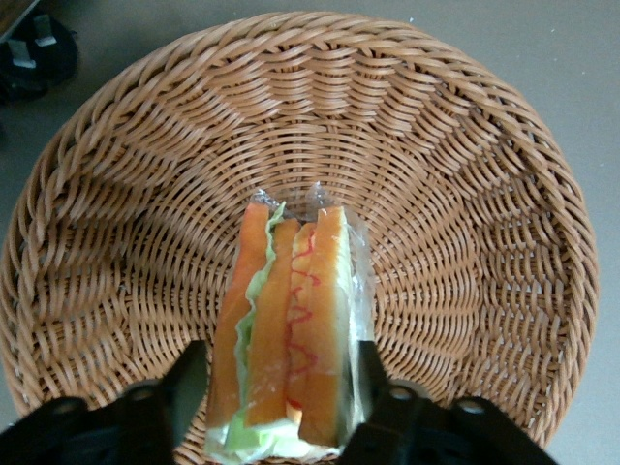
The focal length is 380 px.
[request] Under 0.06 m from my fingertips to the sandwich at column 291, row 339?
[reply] Yes.
